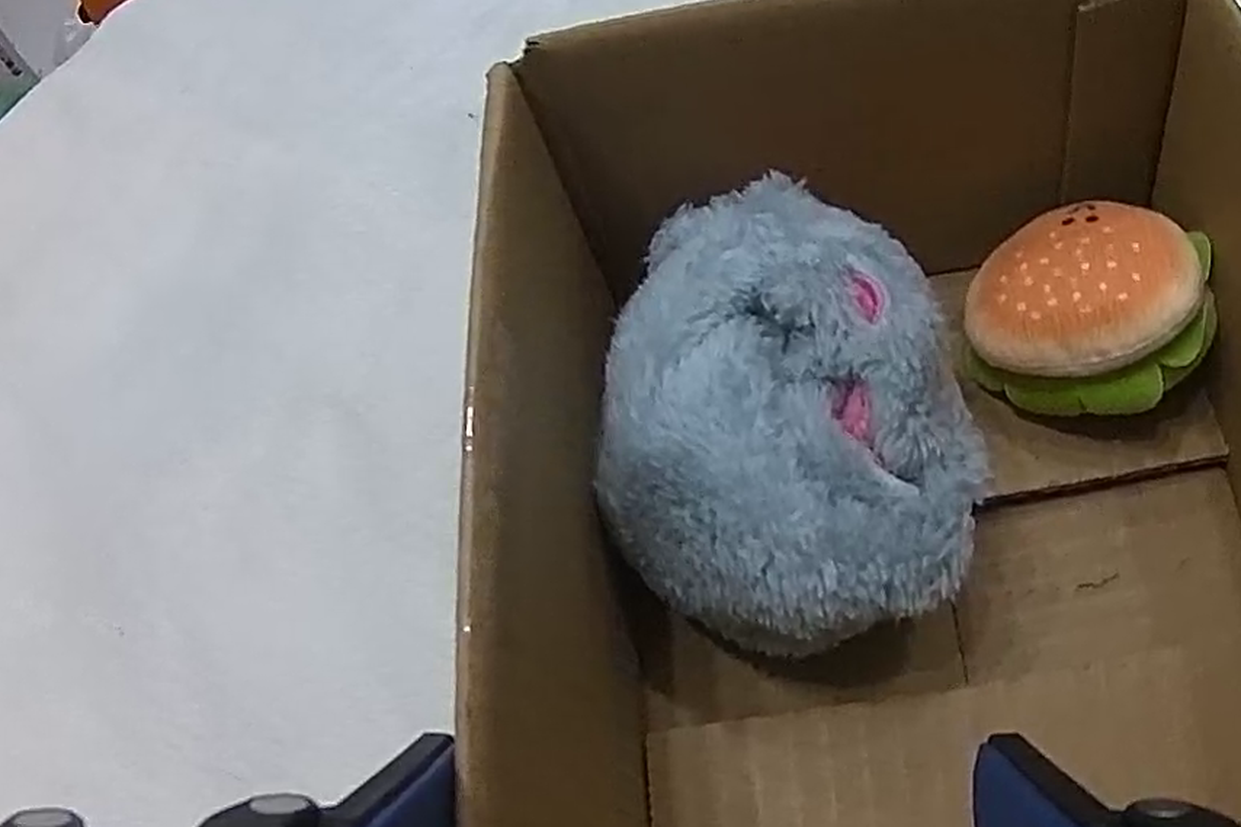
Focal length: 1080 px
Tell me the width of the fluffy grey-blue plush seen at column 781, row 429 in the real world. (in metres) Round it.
0.07 m.
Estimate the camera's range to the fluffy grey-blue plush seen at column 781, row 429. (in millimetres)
192 mm.
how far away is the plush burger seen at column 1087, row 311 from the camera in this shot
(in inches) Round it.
9 in.
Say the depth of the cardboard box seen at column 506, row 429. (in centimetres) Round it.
18 cm.
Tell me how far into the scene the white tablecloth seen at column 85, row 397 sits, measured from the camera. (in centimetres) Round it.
35 cm.
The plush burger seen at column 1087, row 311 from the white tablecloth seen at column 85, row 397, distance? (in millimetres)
343 mm.
